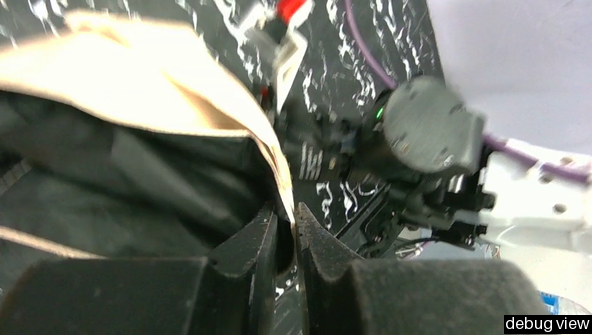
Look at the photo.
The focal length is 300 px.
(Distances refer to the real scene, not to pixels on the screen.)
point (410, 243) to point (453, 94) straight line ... 40.8 centimetres.
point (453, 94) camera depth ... 18.0 centimetres.
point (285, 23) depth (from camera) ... 20.0 centimetres.
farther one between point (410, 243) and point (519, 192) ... Point (410, 243).
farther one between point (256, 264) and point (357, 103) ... Point (357, 103).
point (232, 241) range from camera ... 9.5 centimetres.
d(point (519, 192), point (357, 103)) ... 24.6 centimetres.
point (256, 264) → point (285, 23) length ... 17.2 centimetres.
